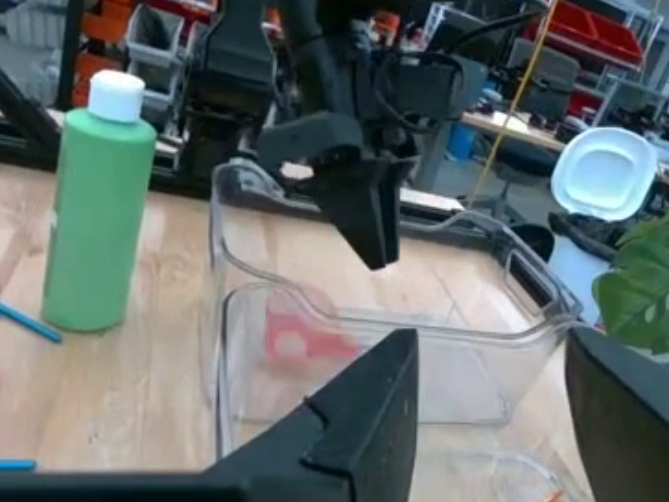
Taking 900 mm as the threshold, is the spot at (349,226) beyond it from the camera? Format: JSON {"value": false}
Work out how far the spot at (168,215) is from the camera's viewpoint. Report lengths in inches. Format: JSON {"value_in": 23.5}
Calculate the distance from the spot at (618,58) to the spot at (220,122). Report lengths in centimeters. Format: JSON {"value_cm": 461.5}
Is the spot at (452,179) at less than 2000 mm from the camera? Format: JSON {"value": false}
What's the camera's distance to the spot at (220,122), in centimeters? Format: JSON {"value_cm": 62.9}
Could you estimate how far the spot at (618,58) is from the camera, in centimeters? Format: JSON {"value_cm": 436.4}
